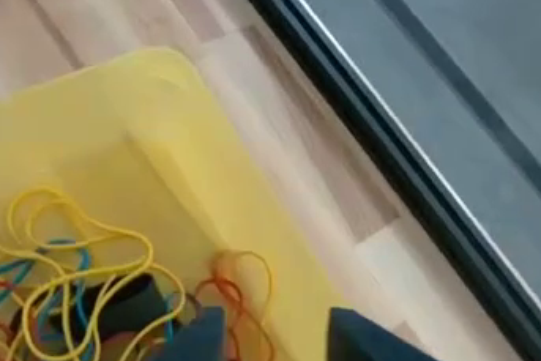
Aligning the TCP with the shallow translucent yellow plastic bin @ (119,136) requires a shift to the left.
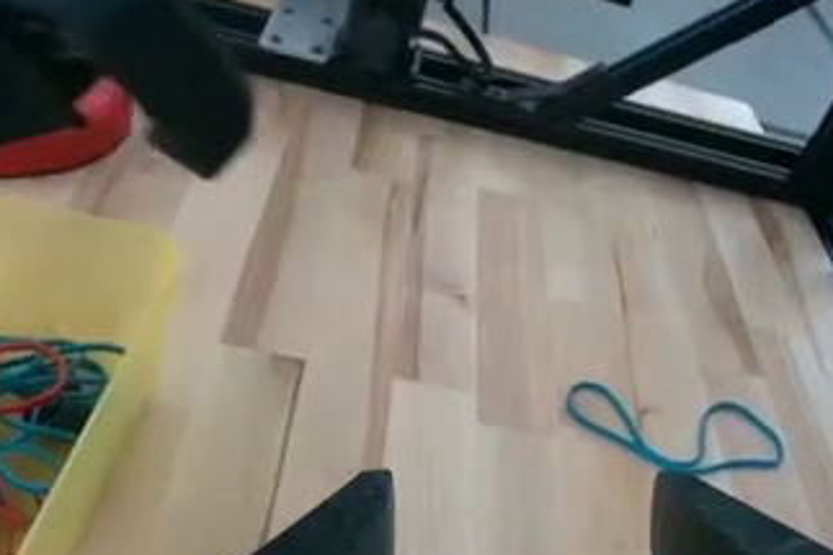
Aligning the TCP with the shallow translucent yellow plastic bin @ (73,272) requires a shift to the left.
